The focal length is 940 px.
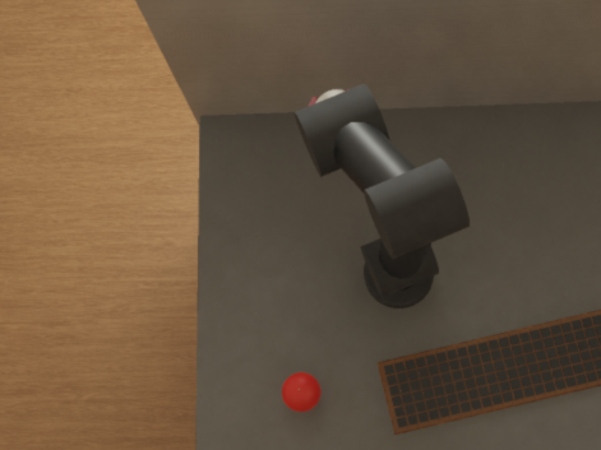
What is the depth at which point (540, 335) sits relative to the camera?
5.363ft

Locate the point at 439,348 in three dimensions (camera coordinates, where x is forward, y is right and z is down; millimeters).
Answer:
(1647, 246, 219)

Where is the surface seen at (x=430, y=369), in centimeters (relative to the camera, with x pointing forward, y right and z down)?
(163.6, 22.9, 25.3)

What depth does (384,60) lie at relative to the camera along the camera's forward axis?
1600mm

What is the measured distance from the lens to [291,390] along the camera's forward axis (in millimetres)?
1603

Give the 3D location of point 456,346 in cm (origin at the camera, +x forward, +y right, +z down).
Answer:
(164.6, 27.6, 21.4)

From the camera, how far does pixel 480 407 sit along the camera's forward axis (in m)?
1.610

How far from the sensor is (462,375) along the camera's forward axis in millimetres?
1631

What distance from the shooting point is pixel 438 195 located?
114.7 cm

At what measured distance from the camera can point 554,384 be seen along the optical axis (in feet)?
5.289

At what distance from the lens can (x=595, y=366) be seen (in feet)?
5.296

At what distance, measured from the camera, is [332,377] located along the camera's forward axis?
166.4 centimetres
